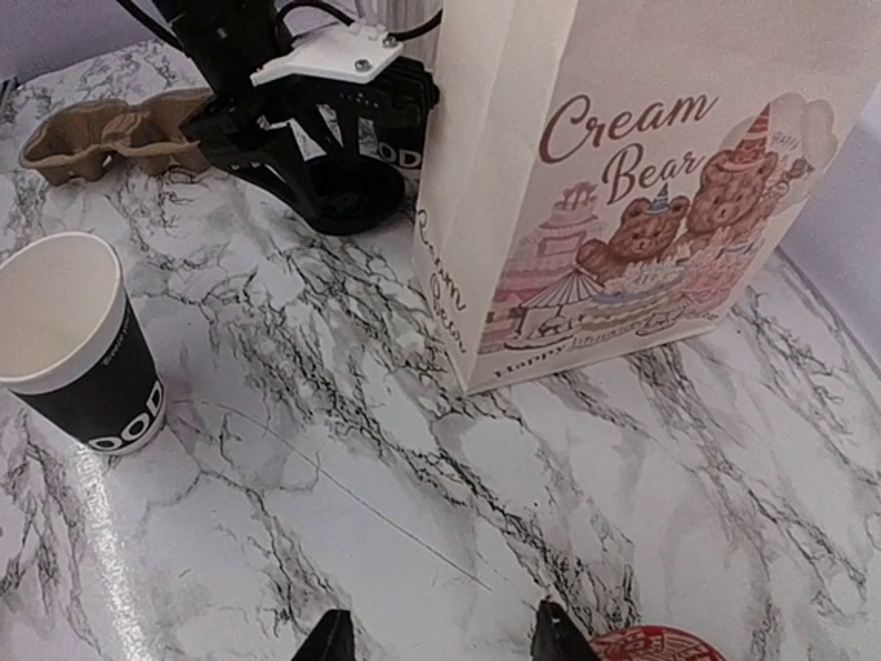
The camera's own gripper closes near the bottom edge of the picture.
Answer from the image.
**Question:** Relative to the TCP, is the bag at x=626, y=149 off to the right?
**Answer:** Yes

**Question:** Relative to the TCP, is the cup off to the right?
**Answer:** No

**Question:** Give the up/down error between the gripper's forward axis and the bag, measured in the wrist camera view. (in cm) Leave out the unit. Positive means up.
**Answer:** 8.1

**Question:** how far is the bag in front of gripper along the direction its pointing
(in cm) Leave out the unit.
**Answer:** 14.5

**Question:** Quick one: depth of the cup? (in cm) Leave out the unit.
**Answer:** 24.5

